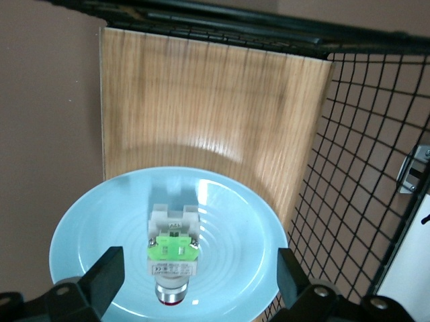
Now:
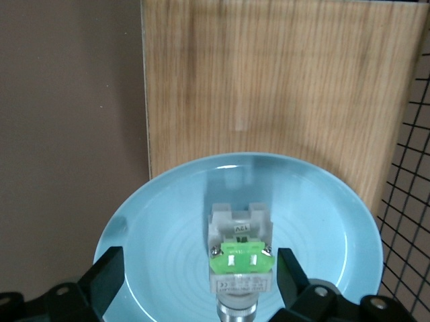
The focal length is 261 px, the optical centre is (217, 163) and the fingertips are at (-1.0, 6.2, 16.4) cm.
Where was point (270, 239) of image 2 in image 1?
[198, 235]
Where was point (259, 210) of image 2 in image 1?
[190, 212]
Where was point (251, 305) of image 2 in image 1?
[181, 285]
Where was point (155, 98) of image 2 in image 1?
[109, 115]
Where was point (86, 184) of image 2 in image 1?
[53, 169]
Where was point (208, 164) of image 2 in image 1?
[152, 172]
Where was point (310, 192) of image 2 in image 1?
[235, 200]
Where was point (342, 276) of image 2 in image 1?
[261, 266]
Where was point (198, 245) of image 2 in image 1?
[143, 235]
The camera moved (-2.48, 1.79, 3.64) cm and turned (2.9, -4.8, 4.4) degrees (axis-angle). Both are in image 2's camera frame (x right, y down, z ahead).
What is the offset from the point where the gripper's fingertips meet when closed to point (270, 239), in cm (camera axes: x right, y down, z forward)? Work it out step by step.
Match in image 1: (198, 235)
Lens distortion: small
Without the rotation = (198, 235) rotated by (-2.9, 4.8, -4.4) degrees = (226, 250)
Disparity in x = 226 - 270 = -44 px
Pixels from centre = 226 - 217 = 9 px
Depth = (focal length * move right - pixels from centre * move ahead) / disparity = (261 * (-2.48) - 9 * 3.64) / (-44) = (-647.28 - 32.76) / (-44) = -680.04 / (-44) = 15.5 cm
Right of the camera = (x - centre x) * depth / focal length = (270 - 217) * 15.5 / 261 = 3.1 cm
Down from the camera = (y - centre y) * depth / focal length = (239 - 163) * 15.5 / 261 = 4.5 cm
From the fingertips = (right, down, depth) - fingertips = (3.1, 4.5, 15.5) - (-1.0, 6.2, 16.4) = (4.1, -1.7, -0.9) cm
Between the fingers? maybe
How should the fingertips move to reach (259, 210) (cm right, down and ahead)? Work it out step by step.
Match in image 1: (190, 212)
Lens distortion: small
Without the rotation = (190, 212) rotated by (-2.9, 4.8, -4.4) degrees = (216, 227)
Disparity in x = 216 - 259 = -43 px
Pixels from centre = 216 - 217 = -1 px
Depth = (focal length * move right - pixels from centre * move ahead) / disparity = (261 * (-2.48) - (-1) * 3.64) / (-43) = (-647.28 - (-3.64)) / (-43) = -643.64 / (-43) = 15.0 cm
Right of the camera = (x - centre x) * depth / focal length = (259 - 217) * 15.0 / 261 = 2.4 cm
Down from the camera = (y - centre y) * depth / focal length = (210 - 163) * 15.0 / 261 = 2.7 cm
From the fingertips = (right, down, depth) - fingertips = (2.4, 2.7, 15.0) - (-1.0, 6.2, 16.4) = (3.4, -3.5, -1.4) cm
Between the fingers? no
